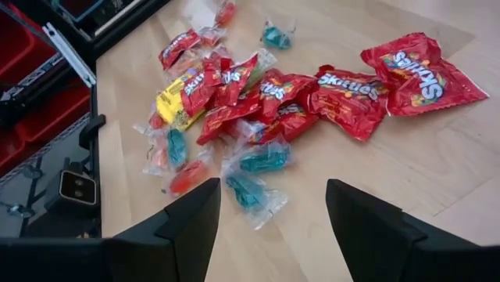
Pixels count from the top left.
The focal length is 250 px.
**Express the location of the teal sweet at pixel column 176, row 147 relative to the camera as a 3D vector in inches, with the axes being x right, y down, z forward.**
(-3.5, 0.2, 11.7)

